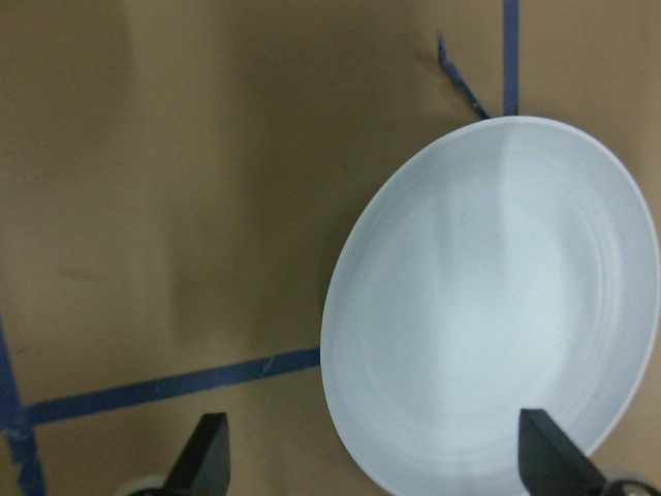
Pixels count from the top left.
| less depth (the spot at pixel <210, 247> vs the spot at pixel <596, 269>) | spot at pixel <210, 247> |
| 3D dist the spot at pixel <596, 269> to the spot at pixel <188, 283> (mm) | 227 |
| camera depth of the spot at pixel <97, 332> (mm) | 201 |
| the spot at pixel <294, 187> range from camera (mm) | 220 |
